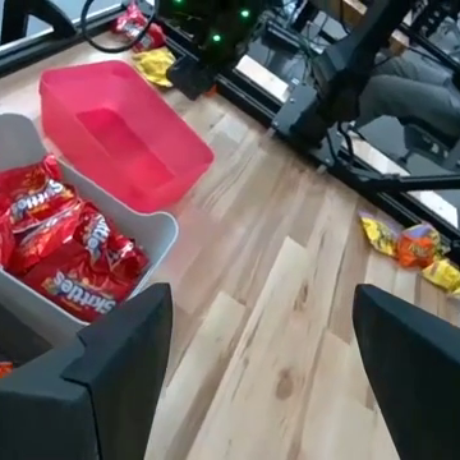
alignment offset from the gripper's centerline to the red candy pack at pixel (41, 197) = 19 centimetres to the left; 4 centimetres down
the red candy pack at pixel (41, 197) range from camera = 38 centimetres
